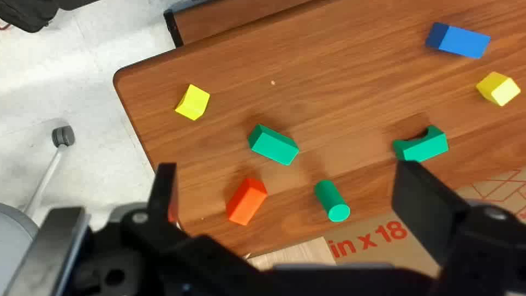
The real-world length of the green block seen at (x=275, y=146) comes to approximately 2.7 in.
The picture puts the blue block seen at (x=452, y=39) at a depth of 19.5 in.
Relative to the camera, the cylinder sits at a depth of 22.0 in.
The physical width of the green block seen at (x=275, y=146) comes out to 1.4 in.
The green block seen at (x=275, y=146) lies at roughly 20.9 in from the camera.
